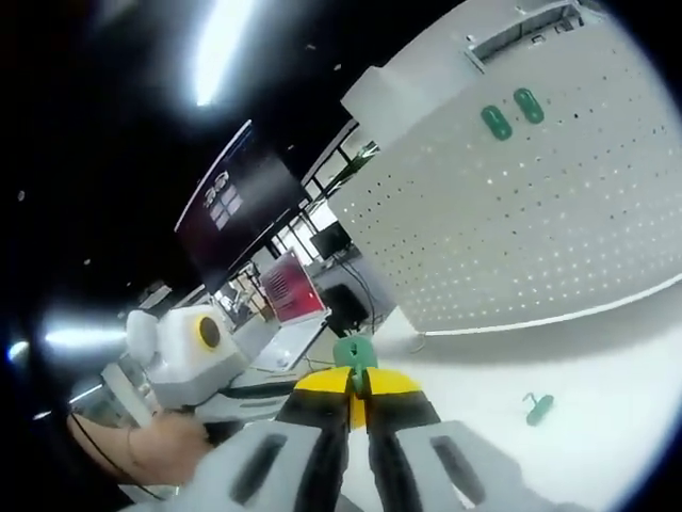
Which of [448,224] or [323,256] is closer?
[448,224]

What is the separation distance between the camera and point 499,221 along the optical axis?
257mm

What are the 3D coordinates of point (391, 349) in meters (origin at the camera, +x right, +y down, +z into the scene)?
(0.092, 0.220, 0.534)

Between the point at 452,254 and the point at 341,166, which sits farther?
the point at 341,166

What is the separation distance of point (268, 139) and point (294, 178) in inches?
6.59

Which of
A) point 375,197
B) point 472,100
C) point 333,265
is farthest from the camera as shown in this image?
point 333,265

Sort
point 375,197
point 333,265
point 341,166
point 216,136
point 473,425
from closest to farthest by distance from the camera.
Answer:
point 473,425, point 375,197, point 216,136, point 333,265, point 341,166

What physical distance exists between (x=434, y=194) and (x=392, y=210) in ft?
0.27

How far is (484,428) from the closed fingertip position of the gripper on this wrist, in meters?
0.25

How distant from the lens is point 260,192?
1.989ft

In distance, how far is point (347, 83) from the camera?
226.7cm

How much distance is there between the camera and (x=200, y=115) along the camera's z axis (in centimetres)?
148.0

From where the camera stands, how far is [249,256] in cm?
70.8

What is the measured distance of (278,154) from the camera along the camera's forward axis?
0.57m

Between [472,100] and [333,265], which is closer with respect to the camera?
[472,100]

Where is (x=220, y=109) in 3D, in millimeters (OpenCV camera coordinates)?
(-1376, -1554, 1586)

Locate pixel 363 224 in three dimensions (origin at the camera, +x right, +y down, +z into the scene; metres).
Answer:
(0.016, -0.071, 0.422)

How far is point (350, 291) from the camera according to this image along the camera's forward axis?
102.30 inches

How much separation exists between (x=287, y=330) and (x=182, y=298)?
5.60 meters

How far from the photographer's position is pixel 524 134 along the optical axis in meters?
0.17

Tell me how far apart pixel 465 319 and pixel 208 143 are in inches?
112.01

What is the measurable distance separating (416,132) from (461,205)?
0.12 meters

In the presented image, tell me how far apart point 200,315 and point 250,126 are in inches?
25.61

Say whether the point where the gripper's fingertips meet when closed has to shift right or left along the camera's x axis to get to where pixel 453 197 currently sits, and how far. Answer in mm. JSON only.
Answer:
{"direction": "right", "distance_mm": 125}

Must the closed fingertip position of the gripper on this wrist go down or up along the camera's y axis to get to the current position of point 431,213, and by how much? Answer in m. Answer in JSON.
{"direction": "up", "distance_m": 0.128}

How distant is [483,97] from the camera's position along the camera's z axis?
0.18 m

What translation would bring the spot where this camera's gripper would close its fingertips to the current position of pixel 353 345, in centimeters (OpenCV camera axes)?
(-1.3, -0.4, 0.7)
